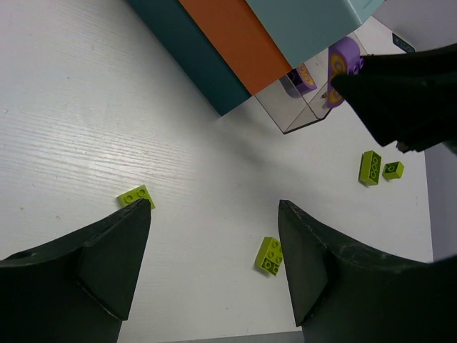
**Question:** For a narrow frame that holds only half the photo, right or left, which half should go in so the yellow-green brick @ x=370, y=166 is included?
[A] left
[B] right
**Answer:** [B] right

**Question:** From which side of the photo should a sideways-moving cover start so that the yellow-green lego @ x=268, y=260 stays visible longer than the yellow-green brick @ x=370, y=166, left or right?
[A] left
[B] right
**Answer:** [B] right

